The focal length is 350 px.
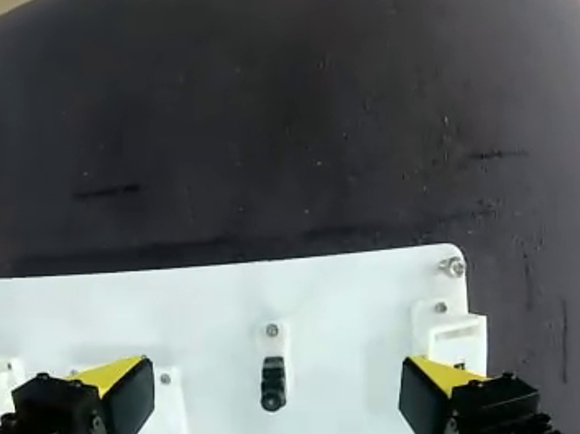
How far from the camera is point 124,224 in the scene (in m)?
0.159

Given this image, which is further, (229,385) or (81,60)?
(81,60)

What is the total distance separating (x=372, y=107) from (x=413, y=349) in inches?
4.73

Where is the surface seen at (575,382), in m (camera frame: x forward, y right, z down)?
(0.148, 0.186, 0.102)

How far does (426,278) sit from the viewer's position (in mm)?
149

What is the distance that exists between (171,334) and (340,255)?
8.4 centimetres

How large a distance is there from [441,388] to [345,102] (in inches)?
5.50

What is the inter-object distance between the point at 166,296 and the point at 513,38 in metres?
0.270

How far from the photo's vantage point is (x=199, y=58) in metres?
0.174

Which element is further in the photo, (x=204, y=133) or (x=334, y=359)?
(x=204, y=133)

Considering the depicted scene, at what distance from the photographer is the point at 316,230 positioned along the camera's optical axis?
160 millimetres

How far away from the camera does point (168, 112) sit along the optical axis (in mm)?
168

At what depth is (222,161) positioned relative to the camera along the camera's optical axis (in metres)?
0.164

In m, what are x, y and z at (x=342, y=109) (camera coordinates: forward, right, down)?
(0.170, 0.026, -0.055)

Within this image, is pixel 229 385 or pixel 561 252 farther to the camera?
pixel 561 252

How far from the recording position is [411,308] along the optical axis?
0.147m

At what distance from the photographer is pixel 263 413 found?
13.9 centimetres

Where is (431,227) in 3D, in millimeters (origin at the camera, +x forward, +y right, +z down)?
(161, 69, 5)

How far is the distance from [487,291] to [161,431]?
17.5 cm

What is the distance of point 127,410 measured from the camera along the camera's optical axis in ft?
0.269

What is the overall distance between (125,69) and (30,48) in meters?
0.100
